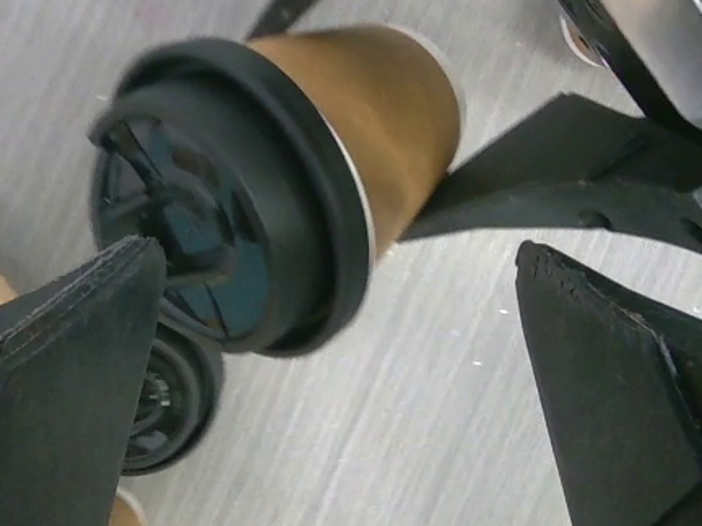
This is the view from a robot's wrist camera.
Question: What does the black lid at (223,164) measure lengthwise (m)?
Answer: Approximately 0.085 meters

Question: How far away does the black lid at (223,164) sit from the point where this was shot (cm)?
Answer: Approximately 13.4 centimeters

